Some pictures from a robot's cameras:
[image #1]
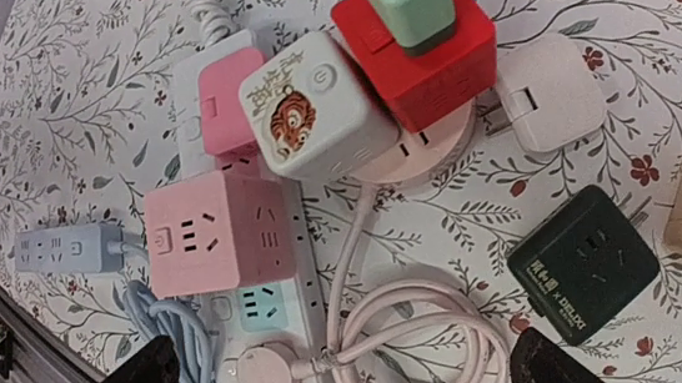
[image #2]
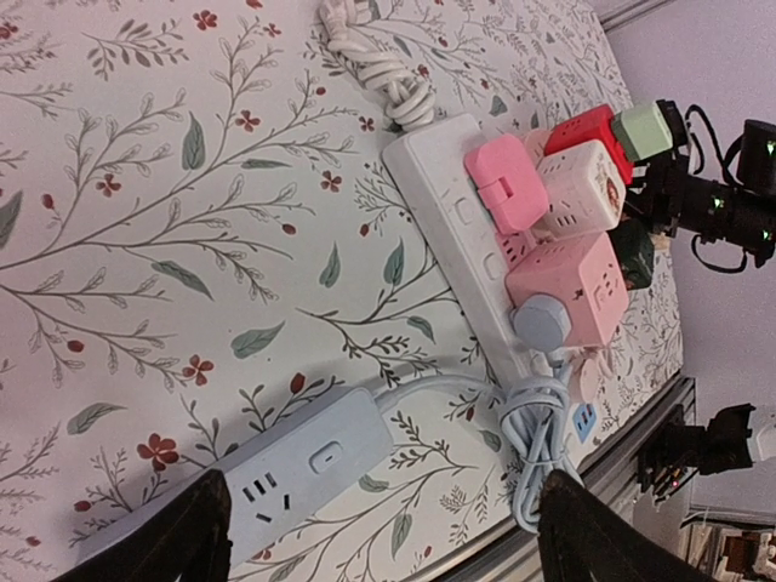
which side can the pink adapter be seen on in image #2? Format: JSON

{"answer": "right"}

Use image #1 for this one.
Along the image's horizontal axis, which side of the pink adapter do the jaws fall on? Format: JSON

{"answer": "right"}

